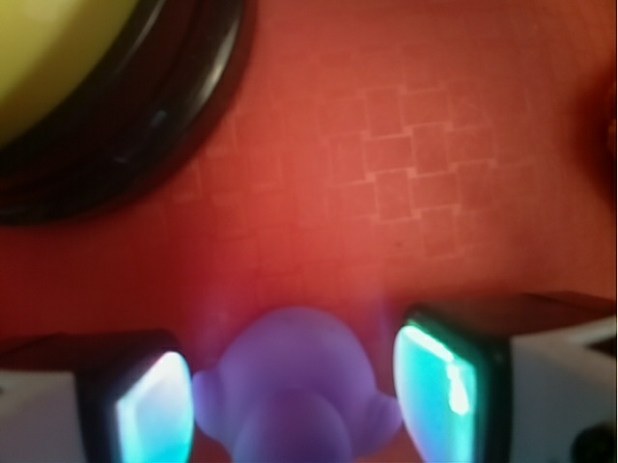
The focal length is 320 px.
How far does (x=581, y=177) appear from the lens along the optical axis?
0.061 meters

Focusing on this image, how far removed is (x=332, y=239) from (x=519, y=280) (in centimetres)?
3.9

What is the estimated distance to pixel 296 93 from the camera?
0.061 metres

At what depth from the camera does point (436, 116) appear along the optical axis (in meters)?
0.061

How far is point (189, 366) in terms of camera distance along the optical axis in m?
0.063

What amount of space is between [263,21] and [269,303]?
5.6 centimetres

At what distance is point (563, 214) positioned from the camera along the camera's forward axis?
0.061 meters

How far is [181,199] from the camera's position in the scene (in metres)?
0.062

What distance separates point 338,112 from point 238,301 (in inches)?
1.64

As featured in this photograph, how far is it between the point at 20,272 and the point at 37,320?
0.036 ft

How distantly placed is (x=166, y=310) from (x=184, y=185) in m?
0.025

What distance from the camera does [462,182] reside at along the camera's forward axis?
6.1 cm

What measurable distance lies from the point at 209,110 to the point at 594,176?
0.263 feet

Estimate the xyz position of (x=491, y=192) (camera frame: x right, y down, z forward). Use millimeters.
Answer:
(39, -9, 61)

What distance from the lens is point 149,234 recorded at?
0.206 ft

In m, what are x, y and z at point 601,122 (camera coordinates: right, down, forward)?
(0.066, -0.024, 0.060)

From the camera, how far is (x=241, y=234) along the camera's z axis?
0.062 meters

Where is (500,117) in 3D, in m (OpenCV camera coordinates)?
(0.041, -0.024, 0.060)
